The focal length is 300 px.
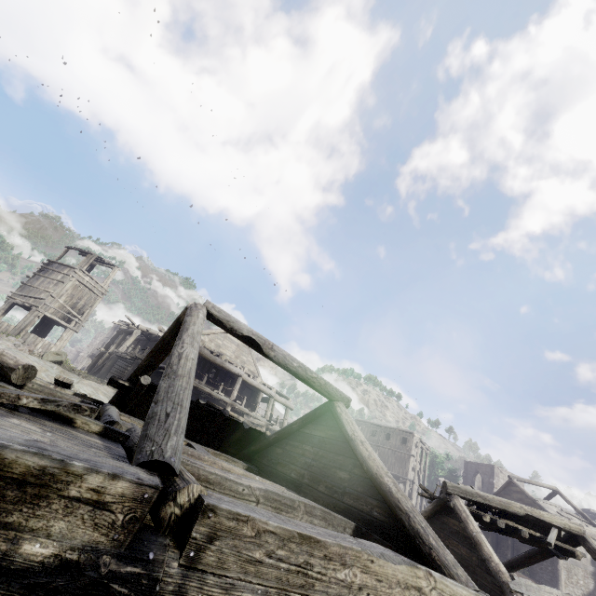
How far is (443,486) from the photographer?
11375 mm

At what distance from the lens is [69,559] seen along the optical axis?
5.99ft

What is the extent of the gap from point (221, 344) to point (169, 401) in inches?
905

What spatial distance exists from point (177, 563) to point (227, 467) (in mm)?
4842

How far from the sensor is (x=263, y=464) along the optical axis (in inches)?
373

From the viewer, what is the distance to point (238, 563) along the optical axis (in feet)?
7.71

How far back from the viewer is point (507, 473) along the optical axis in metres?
47.1

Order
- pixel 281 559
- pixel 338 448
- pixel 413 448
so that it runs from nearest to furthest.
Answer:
pixel 281 559, pixel 338 448, pixel 413 448

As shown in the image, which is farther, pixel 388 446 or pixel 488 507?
pixel 388 446

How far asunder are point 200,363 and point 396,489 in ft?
67.6

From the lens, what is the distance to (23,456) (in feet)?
6.09

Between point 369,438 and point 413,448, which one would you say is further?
point 369,438

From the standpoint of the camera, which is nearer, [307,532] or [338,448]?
[307,532]

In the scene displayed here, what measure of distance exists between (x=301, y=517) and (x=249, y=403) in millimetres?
23113

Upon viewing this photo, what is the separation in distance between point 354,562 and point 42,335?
30.3 m

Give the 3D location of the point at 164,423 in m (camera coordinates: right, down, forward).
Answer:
(-1.38, 1.29, 3.07)

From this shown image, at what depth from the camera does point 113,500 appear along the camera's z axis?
204 centimetres

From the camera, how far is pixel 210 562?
2260mm

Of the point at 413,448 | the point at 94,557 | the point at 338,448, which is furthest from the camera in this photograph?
the point at 413,448

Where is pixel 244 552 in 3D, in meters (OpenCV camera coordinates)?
(-0.43, 2.04, 2.39)

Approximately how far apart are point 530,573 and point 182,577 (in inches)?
1584

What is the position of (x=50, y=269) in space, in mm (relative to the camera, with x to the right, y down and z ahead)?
(-19420, -2231, 23406)

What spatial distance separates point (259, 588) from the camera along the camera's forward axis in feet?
7.79
